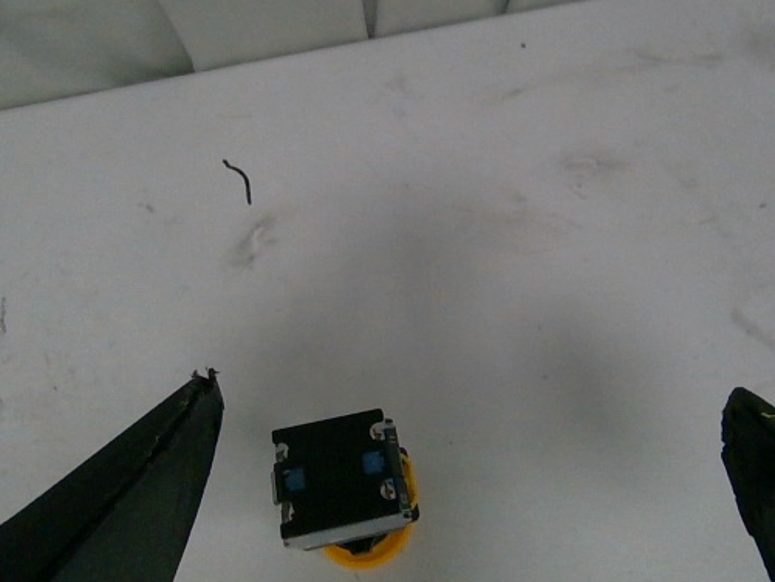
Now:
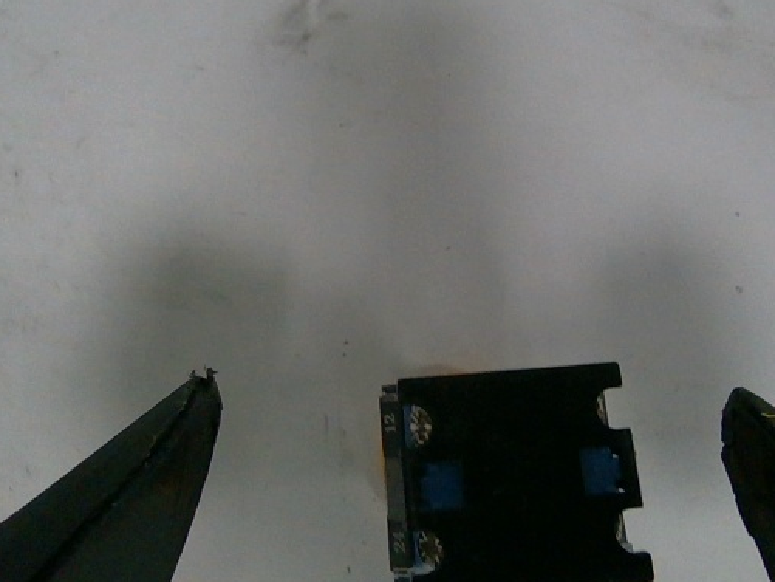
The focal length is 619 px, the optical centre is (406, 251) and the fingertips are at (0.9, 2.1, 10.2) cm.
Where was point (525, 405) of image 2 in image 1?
[335, 435]
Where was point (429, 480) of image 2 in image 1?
[288, 478]
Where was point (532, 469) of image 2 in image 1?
[341, 468]
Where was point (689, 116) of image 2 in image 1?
[502, 269]
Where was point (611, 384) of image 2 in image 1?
[377, 421]
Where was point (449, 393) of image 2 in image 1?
[297, 434]
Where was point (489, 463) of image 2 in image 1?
[318, 466]
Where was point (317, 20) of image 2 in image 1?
[258, 246]
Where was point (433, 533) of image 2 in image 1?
[289, 502]
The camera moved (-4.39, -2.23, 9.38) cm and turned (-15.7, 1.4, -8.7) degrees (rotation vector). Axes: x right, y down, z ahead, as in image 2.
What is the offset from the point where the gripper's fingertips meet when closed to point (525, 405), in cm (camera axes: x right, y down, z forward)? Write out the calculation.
Same point in image 1: (335, 435)
Lens distortion: small
With the camera's turn undone = (335, 435) rotated by (15.7, -1.4, 8.7) degrees = (309, 248)
Parallax in x = 309 - 525 = -216 px
Pixels from centre = 309 - 406 = -97 px
Depth = (focal length × move right - pixels from centre × move ahead) / parallax = (619 × (-4.39) - (-97) × 9.38) / (-216) = (-2717.41 - (-909.86)) / (-216) = -1807.55 / (-216) = 8.4 cm
Right of the camera = (x - centre x) × depth / focal length = (525 - 406) × 8.4 / 619 = 1.6 cm
Down from the camera = (y - centre y) × depth / focal length = (405 - 251) × 8.4 / 619 = 2.1 cm
Offset = (right, down, depth) - fingertips = (1.6, 2.1, 8.4) - (0.9, 2.1, 10.2) = (0.7, 0.0, -1.8) cm
Between the fingers? yes
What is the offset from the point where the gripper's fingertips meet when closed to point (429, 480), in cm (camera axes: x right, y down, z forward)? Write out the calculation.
Same point in image 1: (288, 478)
Lens distortion: small
With the camera's turn undone = (288, 478) rotated by (15.7, -1.4, 8.7) degrees = (260, 280)
Parallax in y = 280 - 480 = -200 px
Pixels from centre = 280 - 251 = 29 px
Depth = (focal length × move down - pixels from centre × move ahead) / parallax = (619 × (-2.23) - 29 × 9.38) / (-200) = (-1380.37 - 272.02) / (-200) = -1652.39 / (-200) = 8.3 cm
Right of the camera = (x - centre x) × depth / focal length = (429 - 406) × 8.3 / 619 = 0.3 cm
Down from the camera = (y - centre y) × depth / focal length = (480 - 251) × 8.3 / 619 = 3.1 cm
Offset = (right, down, depth) - fingertips = (0.3, 3.1, 8.3) - (0.9, 2.1, 10.2) = (-0.6, 1.0, -1.9) cm
Between the fingers? yes
